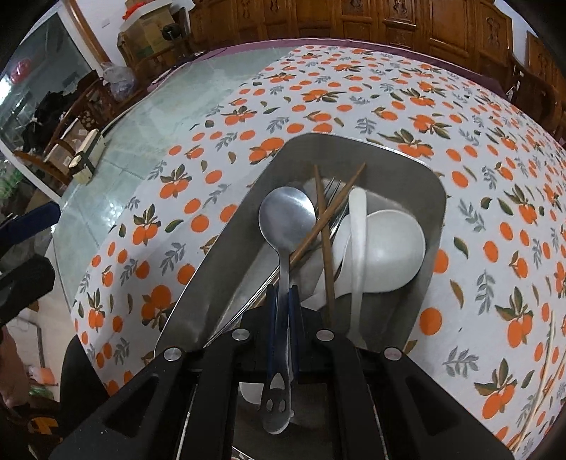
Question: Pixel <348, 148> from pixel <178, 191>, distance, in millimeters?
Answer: 199

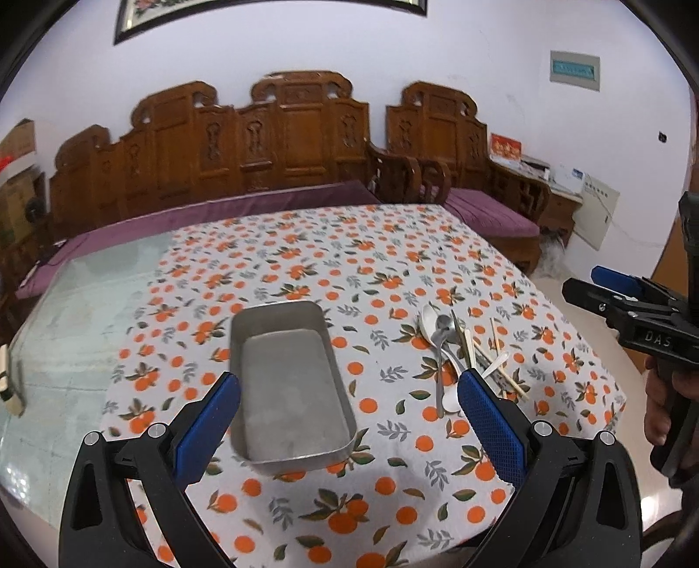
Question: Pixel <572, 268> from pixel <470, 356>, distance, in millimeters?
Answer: 1776

